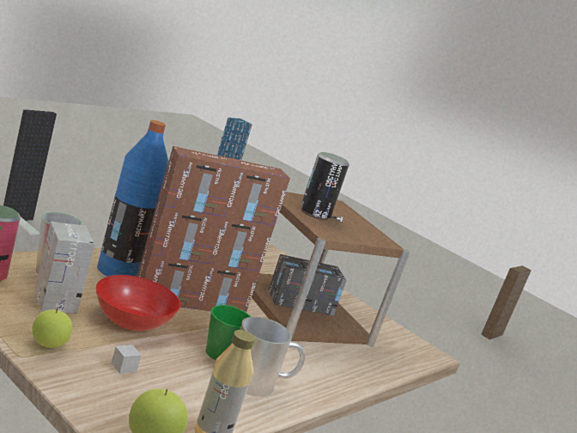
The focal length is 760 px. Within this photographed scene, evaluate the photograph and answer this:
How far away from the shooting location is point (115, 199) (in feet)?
4.724

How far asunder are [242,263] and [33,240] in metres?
1.499

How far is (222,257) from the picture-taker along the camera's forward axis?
1428mm

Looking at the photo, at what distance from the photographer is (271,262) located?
1.817 meters

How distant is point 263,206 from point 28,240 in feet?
5.086

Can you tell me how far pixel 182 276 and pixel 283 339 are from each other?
0.259 meters

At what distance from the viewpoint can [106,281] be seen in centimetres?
134.1

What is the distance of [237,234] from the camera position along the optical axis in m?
1.420

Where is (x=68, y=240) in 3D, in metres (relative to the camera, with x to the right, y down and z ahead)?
(-0.360, 0.039, 1.235)

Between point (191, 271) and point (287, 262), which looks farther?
point (287, 262)

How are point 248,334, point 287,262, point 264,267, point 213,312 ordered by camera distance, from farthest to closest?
point 264,267, point 287,262, point 213,312, point 248,334

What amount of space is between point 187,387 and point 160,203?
352 millimetres

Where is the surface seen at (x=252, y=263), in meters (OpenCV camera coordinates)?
(-0.070, 0.089, 1.454)

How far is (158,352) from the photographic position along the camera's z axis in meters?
1.261

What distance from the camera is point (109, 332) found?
126.9 cm

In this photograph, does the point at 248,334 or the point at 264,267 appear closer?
the point at 248,334

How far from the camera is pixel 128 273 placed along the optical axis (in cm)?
146.8
